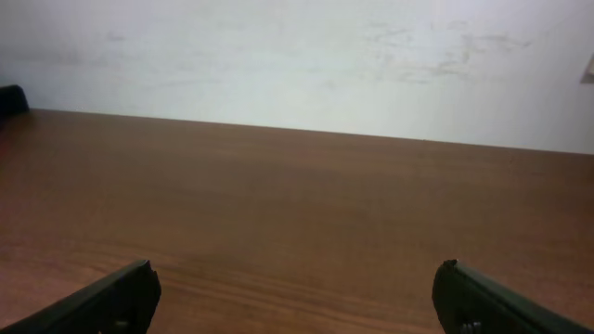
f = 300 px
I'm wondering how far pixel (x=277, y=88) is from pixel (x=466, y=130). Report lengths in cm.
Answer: Approx. 37.6 cm
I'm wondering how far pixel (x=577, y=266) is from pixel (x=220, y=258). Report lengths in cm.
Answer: Approx. 38.2 cm
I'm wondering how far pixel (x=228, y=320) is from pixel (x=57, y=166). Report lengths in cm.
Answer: Approx. 43.3 cm
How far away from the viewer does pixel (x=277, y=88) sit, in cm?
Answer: Approx. 60.9 cm
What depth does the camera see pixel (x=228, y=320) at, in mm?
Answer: Approx. 262 mm
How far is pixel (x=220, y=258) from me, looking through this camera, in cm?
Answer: Approx. 32.5 cm
